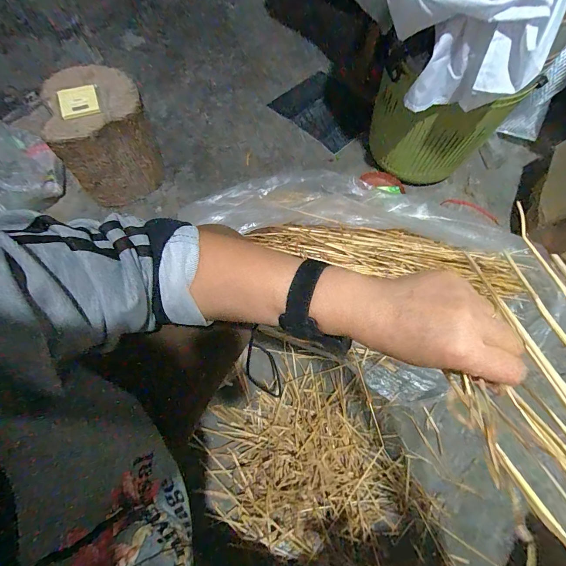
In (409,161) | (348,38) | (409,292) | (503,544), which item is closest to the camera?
(409,292)

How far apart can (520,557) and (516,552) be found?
1.0 centimetres

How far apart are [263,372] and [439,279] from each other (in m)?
0.574

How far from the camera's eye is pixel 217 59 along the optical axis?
1.114 metres

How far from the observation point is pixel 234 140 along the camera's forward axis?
1033mm

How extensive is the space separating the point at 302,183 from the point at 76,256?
0.637 metres

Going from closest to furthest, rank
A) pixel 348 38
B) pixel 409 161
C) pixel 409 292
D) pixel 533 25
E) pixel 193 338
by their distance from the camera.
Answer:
pixel 409 292 < pixel 193 338 < pixel 533 25 < pixel 409 161 < pixel 348 38

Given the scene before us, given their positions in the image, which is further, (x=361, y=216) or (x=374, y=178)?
(x=374, y=178)

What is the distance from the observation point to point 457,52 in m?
0.609

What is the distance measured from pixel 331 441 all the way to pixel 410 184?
0.745 meters

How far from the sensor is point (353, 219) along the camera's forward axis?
795mm

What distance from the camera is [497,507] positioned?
26.79 inches

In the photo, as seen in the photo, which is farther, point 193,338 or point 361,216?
point 361,216

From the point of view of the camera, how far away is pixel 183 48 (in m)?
1.115

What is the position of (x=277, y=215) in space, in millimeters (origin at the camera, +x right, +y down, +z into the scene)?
(-13, -161, 782)

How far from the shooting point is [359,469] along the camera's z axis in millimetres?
672

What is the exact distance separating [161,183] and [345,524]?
931 millimetres

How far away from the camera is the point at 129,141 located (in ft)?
2.401

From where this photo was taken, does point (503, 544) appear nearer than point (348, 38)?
Yes

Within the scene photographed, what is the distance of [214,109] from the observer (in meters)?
1.094

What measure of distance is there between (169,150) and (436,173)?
774 millimetres

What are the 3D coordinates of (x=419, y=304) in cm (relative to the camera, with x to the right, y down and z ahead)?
(10.0, 1.6, 24.0)

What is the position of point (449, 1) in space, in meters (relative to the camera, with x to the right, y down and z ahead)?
(0.276, -0.467, 0.541)
